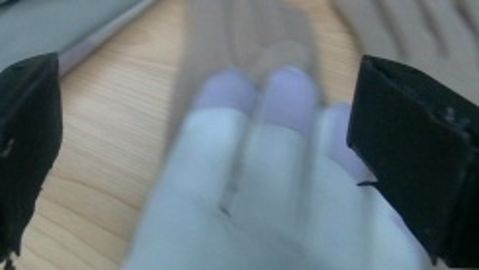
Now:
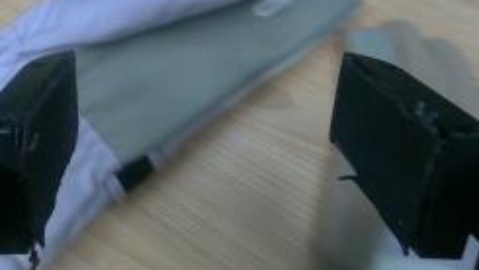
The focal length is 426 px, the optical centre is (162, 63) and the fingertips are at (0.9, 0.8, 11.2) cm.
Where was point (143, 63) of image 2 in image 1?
[23, 17]
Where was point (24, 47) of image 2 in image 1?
out of view
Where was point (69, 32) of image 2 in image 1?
out of view
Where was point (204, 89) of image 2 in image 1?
[70, 29]
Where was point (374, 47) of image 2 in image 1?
out of view
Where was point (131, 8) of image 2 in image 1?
out of view
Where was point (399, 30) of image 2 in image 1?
out of view
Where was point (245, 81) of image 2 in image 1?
[105, 22]
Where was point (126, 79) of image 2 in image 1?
[10, 30]
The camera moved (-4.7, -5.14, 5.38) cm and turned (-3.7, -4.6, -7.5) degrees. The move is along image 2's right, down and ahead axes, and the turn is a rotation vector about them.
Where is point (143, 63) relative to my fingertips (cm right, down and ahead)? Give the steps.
In image 1: (23, 17)
Lens distortion: small
Without the rotation = (23, 17) rotated by (3.7, 4.6, 7.5) degrees = (67, -25)
Shift in y = -25 − 63 = -88 px
Pixels from centre = -25 − 63 = -88 px
Depth = (focal length × move down − pixels from centre × move ahead) ÷ shift = (426 × (-5.14) − (-88) × 5.38) ÷ (-88) = (-2189.64 − (-473.44)) ÷ (-88) = -1716.2 ÷ (-88) = 19.5 cm
Right of the camera = (x − centre x) × depth ÷ focal length = (143 − 162) × 19.5 ÷ 426 = -0.9 cm
Down from the camera = (y − centre y) × depth ÷ focal length = (63 − 63) × 19.5 ÷ 426 = 0.0 cm
From the fingertips = (right, down, depth) − fingertips = (-0.9, 0.0, 19.5) − (0.9, 0.8, 11.2) = (-1.8, -0.8, 8.3) cm
Would closing now pinch that exact spot? no
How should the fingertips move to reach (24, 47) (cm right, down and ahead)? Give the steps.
In image 1: out of view, so can't triangulate
Depth ≈ 19.3 cm
Right of the camera = (x − centre x) × depth ÷ focal length = (24 − 162) × 19.3 ÷ 426 = -6.3 cm
Down from the camera = (y − centre y) × depth ÷ focal length = (47 − 63) × 19.3 ÷ 426 = -0.7 cm
From the fingertips = (right, down, depth) − fingertips = (-6.3, -0.7, 19.3) − (0.9, 0.8, 11.2) = (-7.2, -1.5, 8.1) cm
Would closing now pinch that exact spot? no
